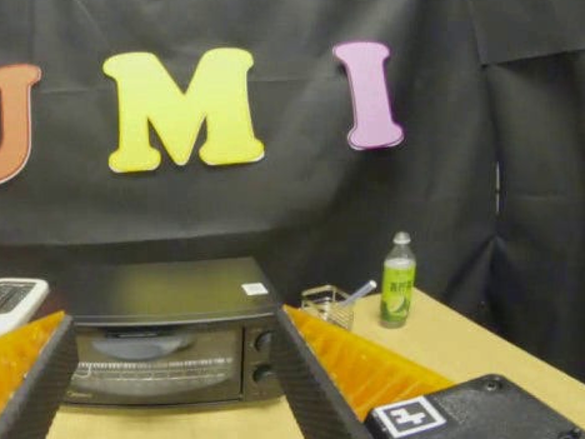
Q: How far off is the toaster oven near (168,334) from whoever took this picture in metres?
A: 0.449
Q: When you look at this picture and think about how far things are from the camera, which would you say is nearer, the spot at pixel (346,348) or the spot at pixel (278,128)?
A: spot at pixel (346,348)
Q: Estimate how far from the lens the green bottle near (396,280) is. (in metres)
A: 0.728
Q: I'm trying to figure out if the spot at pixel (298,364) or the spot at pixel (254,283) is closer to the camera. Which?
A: spot at pixel (298,364)
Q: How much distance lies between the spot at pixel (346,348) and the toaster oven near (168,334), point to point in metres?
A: 0.376
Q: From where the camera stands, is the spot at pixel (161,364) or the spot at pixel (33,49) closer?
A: spot at pixel (161,364)
